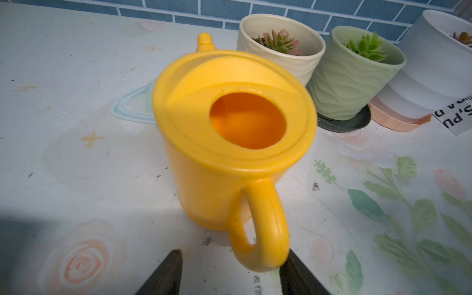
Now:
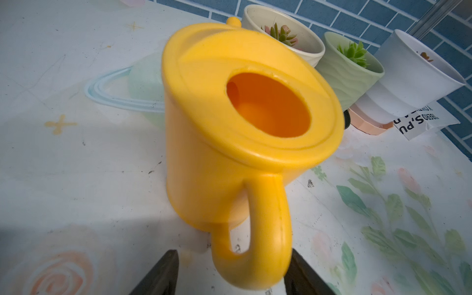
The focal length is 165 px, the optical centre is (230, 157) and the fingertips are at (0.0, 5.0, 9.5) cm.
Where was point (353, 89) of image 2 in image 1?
[367, 84]
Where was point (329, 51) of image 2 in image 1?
[336, 48]
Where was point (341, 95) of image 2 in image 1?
[353, 92]
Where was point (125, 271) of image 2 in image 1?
[132, 259]
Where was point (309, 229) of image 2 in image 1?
[310, 234]
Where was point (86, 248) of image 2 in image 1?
[105, 238]
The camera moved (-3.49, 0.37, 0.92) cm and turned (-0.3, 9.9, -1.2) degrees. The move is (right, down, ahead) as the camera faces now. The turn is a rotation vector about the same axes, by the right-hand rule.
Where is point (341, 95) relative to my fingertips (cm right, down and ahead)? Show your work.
Same point in image 1: (353, 92)
Lens distortion: small
Without the rotation = (353, 92) rotated by (0.3, -9.9, 1.2) degrees = (315, 100)
Shift in x = 315 - 341 = -26 px
Pixels from centre = 315 - 230 = 85 px
Depth = (focal length · move right - pixels from centre · move ahead) / shift = (165 · (-3.49) - 85 · 0.92) / (-26) = (-575.85 - 78.2) / (-26) = -654.05 / (-26) = 25.2 cm
Right of the camera ≈ 17.0 cm
Down from the camera ≈ -9.0 cm
From the fingertips = (right, down, depth) - fingertips = (17.0, -9.0, 25.2) - (0.0, 5.0, 9.5) = (17.0, -14.0, 15.7) cm
Would the fingertips close on that exact spot? no
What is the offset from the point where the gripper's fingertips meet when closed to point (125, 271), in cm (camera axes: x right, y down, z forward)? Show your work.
Same point in image 1: (132, 259)
Lens distortion: small
Without the rotation = (132, 259) rotated by (0.3, -9.9, 1.2) degrees = (86, 269)
Shift in x = 86 - 125 = -39 px
Pixels from centre = 86 - 230 = -144 px
Depth = (focal length · move right - pixels from centre · move ahead) / shift = (165 · (-3.49) - (-144) · 0.92) / (-39) = (-575.85 - (-132.48)) / (-39) = -443.37 / (-39) = 11.4 cm
Right of the camera ≈ -7.3 cm
Down from the camera ≈ 7.3 cm
From the fingertips = (right, down, depth) - fingertips = (-7.3, 7.3, 11.4) - (0.0, 5.0, 9.5) = (-7.3, 2.3, 1.9) cm
Would the fingertips close on that exact spot? no
